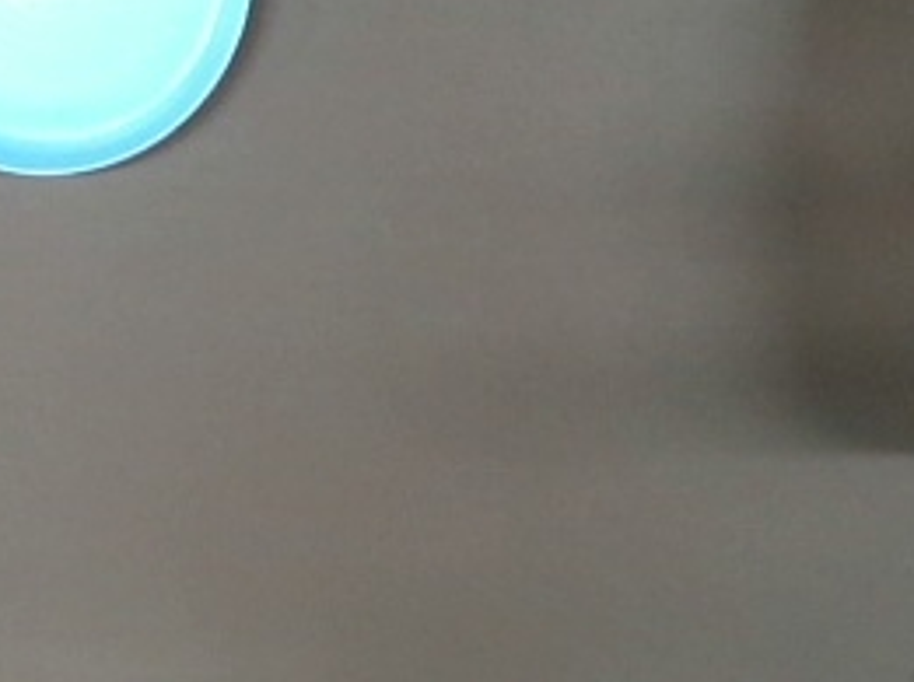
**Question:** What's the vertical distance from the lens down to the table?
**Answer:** 61.7 centimetres

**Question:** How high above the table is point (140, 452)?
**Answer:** 0.0 centimetres

